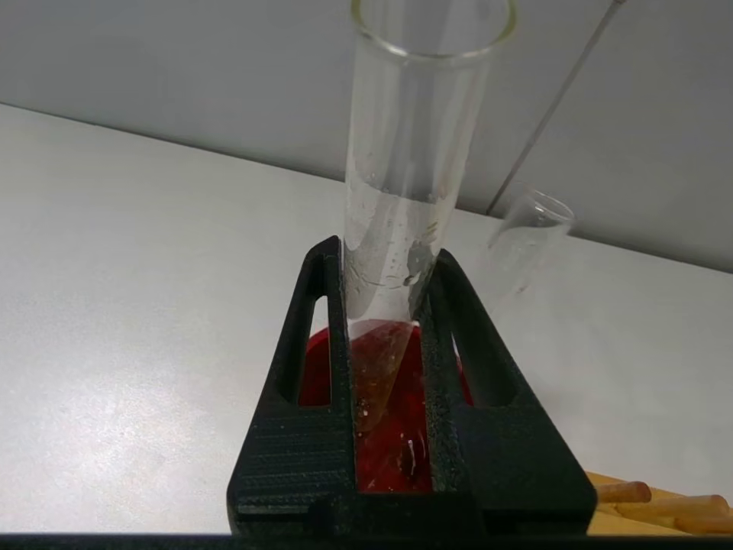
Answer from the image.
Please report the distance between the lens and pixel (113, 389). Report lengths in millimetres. 264
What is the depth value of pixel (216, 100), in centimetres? 30.7
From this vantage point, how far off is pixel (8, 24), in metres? 0.276
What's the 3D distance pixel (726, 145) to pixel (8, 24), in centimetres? 41.4
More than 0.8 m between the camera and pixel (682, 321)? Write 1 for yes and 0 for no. 0
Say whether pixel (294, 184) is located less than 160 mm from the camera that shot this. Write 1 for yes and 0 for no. 0
